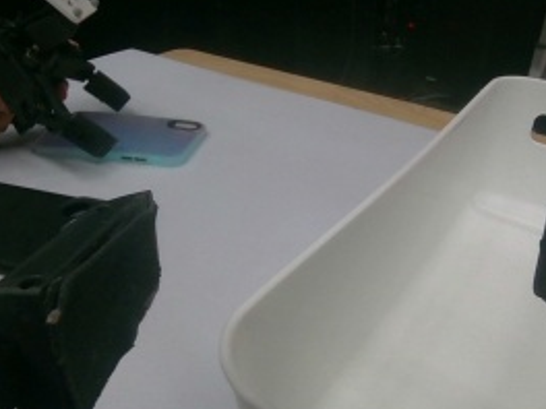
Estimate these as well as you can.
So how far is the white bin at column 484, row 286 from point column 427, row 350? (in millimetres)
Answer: 62 millimetres
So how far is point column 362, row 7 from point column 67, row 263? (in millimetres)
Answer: 1586 millimetres
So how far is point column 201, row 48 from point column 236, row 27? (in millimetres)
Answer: 161 millimetres
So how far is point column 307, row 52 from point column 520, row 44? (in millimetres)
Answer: 763 millimetres
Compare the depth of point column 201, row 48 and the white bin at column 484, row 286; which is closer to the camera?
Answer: the white bin at column 484, row 286
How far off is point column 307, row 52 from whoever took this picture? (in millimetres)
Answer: 1565 millimetres
